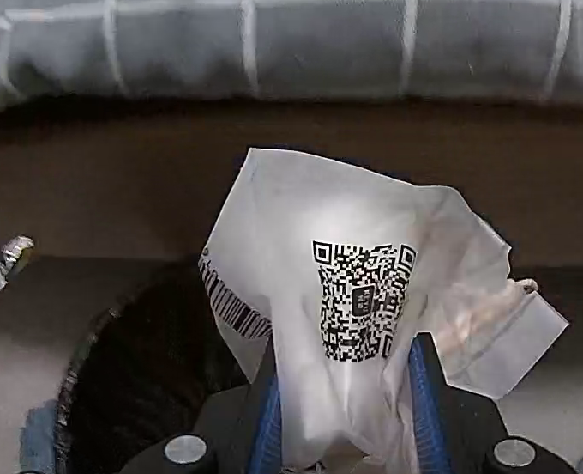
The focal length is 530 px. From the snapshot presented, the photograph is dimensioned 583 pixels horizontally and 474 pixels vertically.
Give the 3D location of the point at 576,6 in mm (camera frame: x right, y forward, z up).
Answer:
(87, 135, 72)

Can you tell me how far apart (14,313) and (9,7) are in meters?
0.67

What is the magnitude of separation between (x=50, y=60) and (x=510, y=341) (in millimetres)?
174

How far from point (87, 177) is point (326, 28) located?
191mm

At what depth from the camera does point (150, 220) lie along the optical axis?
0.34 metres

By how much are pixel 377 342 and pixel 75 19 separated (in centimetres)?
14.5

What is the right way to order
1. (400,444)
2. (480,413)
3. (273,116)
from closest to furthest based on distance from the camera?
(480,413), (400,444), (273,116)

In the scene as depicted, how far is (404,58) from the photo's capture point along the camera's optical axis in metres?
0.15

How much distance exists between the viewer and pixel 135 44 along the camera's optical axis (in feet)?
0.54

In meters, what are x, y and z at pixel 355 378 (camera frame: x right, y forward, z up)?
(0.013, 0.111, -0.031)

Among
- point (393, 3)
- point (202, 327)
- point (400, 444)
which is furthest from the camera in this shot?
point (202, 327)

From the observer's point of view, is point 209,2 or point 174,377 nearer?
point 209,2

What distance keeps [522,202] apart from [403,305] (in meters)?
0.17

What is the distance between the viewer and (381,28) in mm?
149

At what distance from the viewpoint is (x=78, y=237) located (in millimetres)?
384

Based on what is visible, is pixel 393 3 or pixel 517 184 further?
pixel 517 184

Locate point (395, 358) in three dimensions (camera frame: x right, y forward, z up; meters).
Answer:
(0.023, 0.115, -0.027)

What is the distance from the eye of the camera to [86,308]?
2.286 feet

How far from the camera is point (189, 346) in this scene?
445 mm

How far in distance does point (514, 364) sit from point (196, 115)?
0.567 ft

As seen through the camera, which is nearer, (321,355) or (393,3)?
(321,355)

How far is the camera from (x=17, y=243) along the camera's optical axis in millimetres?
189

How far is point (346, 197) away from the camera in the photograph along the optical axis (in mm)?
132
